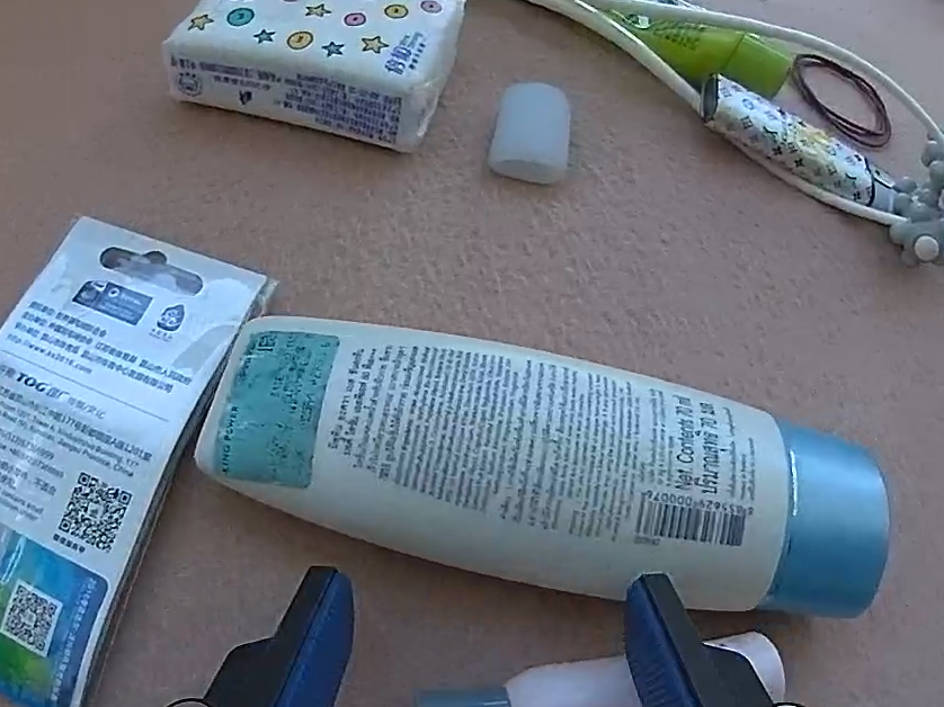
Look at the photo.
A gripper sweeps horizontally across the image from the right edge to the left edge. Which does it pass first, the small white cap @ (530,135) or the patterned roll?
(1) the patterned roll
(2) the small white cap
(1)
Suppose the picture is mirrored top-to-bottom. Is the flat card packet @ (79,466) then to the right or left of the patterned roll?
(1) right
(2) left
(2)
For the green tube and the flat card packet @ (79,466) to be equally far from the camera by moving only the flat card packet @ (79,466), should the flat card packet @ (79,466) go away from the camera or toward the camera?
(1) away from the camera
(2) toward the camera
(1)
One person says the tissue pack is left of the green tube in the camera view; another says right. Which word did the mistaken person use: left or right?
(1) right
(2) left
(1)
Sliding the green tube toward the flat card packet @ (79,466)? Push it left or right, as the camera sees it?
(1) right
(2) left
(2)
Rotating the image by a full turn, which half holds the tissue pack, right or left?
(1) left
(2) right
(1)
